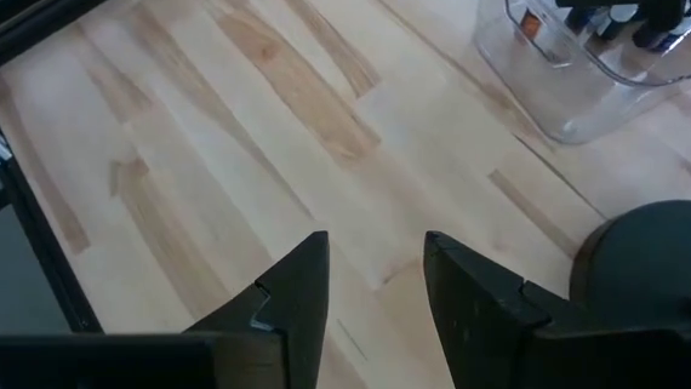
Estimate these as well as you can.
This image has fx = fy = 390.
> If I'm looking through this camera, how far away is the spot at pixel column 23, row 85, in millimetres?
The camera is 402 millimetres from the spot at pixel column 23, row 85.
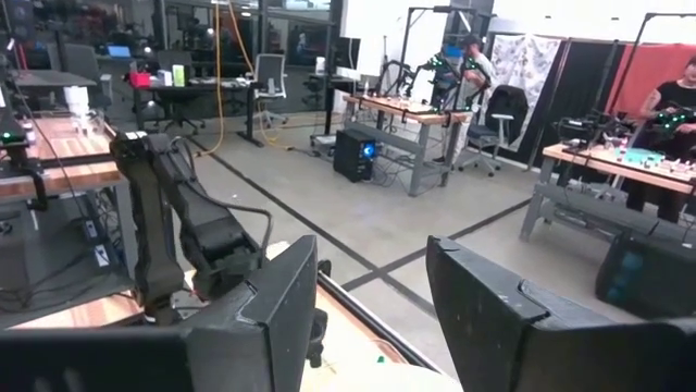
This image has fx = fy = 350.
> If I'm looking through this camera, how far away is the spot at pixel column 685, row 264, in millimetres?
The camera is 2061 millimetres from the spot at pixel column 685, row 264.
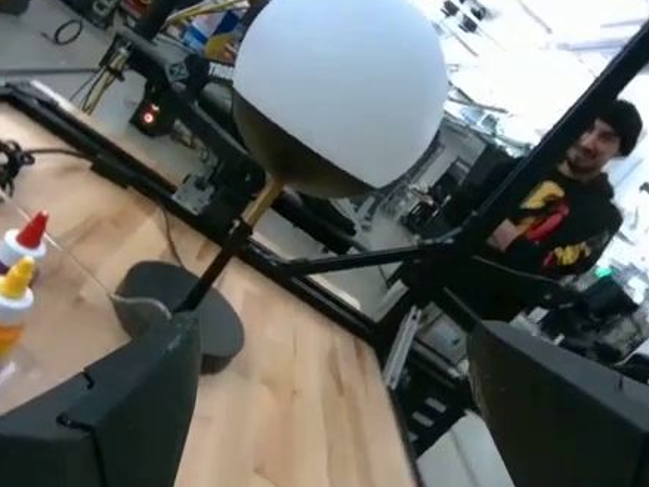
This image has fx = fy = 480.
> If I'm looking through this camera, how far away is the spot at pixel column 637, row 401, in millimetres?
The camera is 70 millimetres from the spot at pixel column 637, row 401.
